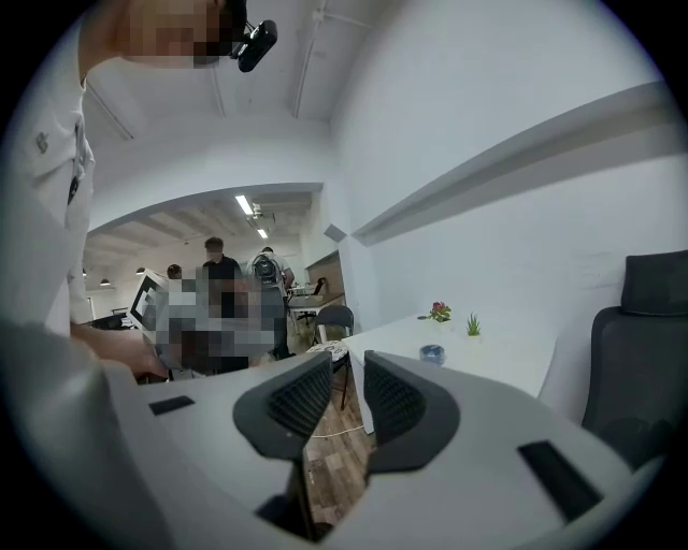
Give me the depth of the spot at 381,293. Reply in plain English.
=> Close to 157.0 cm.
Need depth of the tape roll at pixel 432,353 from the camera. Reply in plain English.
=> Roughly 50.9 cm from the viewpoint.
Report the depth value at the spot at 443,165. Reply in plain English.
=> I'd say 55.2 cm.
What's the distance from my viewpoint to the spot at 475,327? Reply in plain English.
=> I'd say 51.7 cm.
